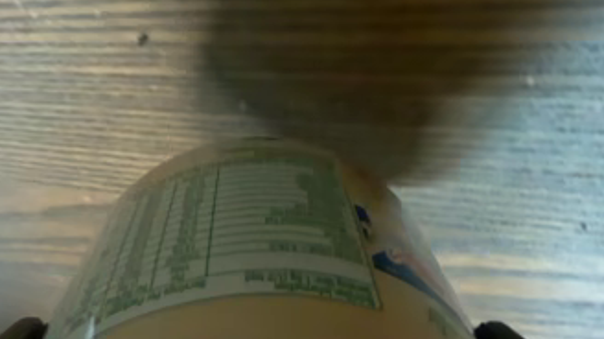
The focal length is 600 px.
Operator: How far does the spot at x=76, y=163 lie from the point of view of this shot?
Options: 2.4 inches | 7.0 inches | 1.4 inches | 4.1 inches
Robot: 7.0 inches
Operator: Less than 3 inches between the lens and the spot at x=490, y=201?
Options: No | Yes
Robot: No
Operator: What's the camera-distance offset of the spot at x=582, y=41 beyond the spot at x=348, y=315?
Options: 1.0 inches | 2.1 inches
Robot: 1.0 inches
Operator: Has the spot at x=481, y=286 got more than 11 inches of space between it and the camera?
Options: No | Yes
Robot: No
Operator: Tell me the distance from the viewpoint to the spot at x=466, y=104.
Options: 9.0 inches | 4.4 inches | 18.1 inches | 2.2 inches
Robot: 4.4 inches
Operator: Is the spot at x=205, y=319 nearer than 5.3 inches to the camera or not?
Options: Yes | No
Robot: Yes
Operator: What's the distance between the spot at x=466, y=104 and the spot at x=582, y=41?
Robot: 0.9 inches.
